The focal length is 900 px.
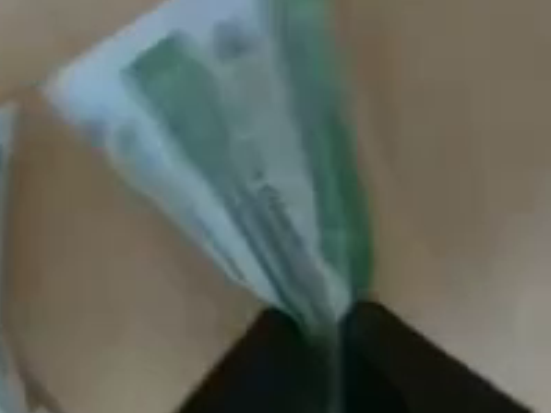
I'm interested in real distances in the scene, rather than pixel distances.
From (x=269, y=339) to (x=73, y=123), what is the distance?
0.031 m

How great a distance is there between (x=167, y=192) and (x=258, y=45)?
19mm

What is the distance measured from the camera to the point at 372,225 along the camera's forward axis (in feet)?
0.332

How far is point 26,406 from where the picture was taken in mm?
108

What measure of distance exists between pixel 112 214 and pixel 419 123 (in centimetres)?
3.5

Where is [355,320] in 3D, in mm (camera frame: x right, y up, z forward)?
(9, -13, 101)

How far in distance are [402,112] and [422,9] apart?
0.036 feet

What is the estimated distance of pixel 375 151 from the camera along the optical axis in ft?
0.322

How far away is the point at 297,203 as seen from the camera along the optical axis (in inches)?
3.94

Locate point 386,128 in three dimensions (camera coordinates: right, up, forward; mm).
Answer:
(12, 8, 97)

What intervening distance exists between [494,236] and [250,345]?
31 millimetres

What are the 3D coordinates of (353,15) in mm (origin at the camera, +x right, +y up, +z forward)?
(8, 20, 93)

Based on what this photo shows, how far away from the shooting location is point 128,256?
103mm

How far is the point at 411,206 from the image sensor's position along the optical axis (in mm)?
100

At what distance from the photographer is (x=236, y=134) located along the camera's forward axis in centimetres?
9.7

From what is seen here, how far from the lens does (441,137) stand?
0.320 ft

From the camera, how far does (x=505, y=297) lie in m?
0.105
